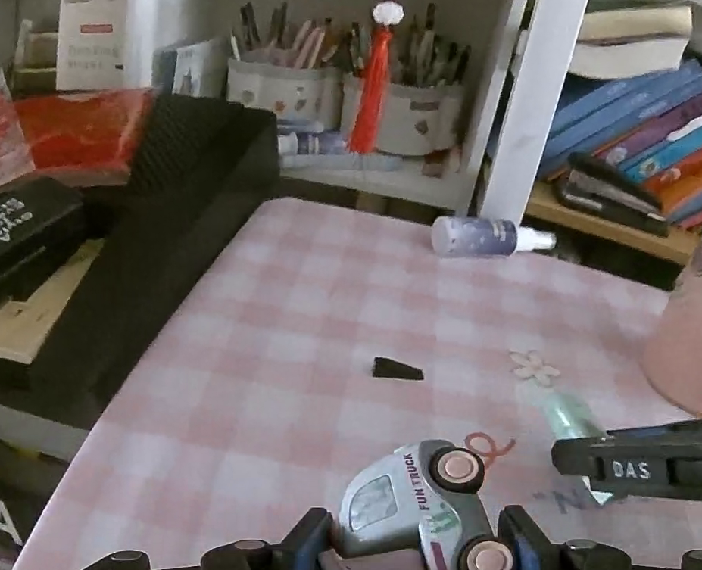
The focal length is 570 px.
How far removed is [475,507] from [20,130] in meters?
0.501

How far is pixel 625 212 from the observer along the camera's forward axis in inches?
20.43

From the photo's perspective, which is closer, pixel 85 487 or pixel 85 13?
pixel 85 487

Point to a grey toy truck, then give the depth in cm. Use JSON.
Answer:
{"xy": [430, 554], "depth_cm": 11.0}

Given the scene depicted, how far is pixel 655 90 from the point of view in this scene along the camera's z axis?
0.496 m

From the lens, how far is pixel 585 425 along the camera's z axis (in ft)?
0.968

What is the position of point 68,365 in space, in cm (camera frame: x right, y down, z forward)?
(-16.4, 3.9, 29.6)

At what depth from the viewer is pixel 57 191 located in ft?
1.179

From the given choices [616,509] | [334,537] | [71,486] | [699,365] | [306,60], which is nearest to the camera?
[334,537]

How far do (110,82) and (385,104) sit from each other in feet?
1.055

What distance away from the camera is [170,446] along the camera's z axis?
0.270 m

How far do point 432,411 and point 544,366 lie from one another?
100mm

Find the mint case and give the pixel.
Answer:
(566,414)

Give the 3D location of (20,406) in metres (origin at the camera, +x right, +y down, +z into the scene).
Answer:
(-0.204, 0.064, 0.298)

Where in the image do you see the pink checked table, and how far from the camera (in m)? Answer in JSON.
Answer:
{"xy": [282, 346], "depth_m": 0.347}

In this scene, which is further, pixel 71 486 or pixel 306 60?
pixel 306 60

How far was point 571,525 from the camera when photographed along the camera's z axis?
254mm

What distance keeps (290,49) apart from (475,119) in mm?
232

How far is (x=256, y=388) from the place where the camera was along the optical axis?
31.2 cm

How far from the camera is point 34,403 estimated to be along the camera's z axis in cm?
29.4
